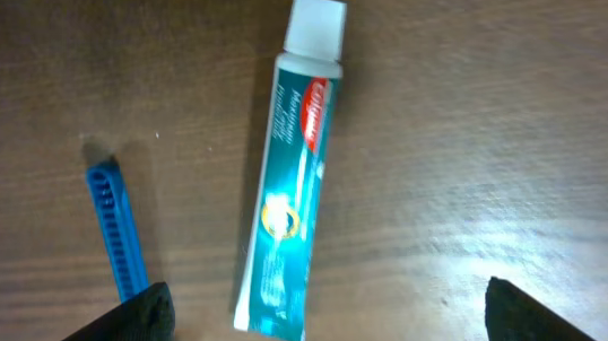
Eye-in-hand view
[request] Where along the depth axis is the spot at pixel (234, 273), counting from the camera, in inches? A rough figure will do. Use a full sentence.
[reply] The camera is separated from the spot at pixel (234, 273) by 7 in.
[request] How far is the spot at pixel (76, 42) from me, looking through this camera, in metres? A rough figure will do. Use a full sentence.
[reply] The z-distance from the camera to the spot at pixel (76, 42) is 0.14 m.
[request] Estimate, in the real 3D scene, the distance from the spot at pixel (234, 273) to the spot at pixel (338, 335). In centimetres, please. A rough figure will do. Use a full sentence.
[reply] The straight-line distance between the spot at pixel (234, 273) and the spot at pixel (338, 335) is 6 cm.
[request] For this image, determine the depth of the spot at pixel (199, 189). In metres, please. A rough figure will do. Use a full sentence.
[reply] The spot at pixel (199, 189) has a depth from the camera of 0.16 m.
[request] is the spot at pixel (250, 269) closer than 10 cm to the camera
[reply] no
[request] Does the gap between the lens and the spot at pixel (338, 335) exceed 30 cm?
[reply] no
